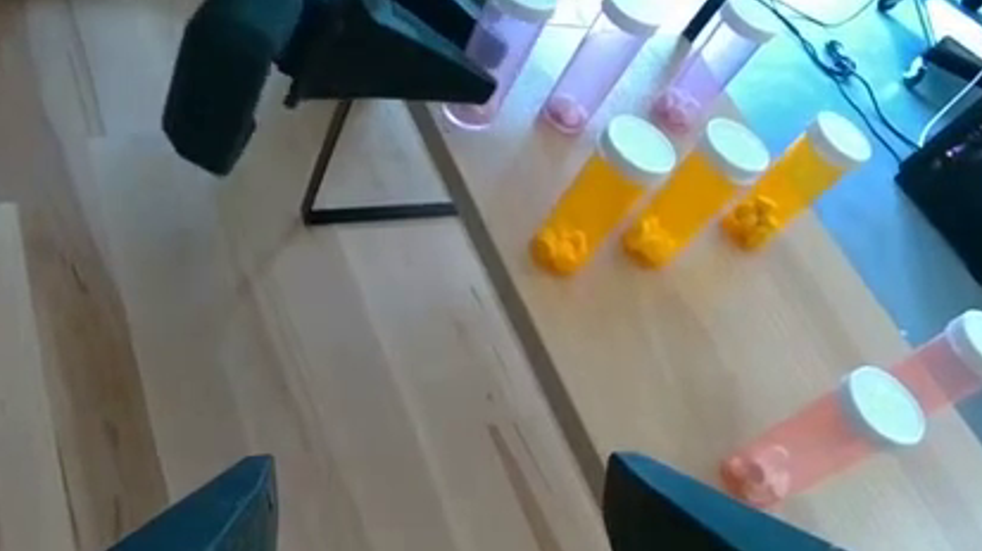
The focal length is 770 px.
(1) so is the white round cap located at <980, 338> within 10 centimetres of the fingertips in a straight line or what?
Options: Yes | No
Solution: No
(2) If the fingertips moved straight toward the pink bottle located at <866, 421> and could travel 30 centimetres, would they fall short of it?
Options: Yes | No
Solution: No
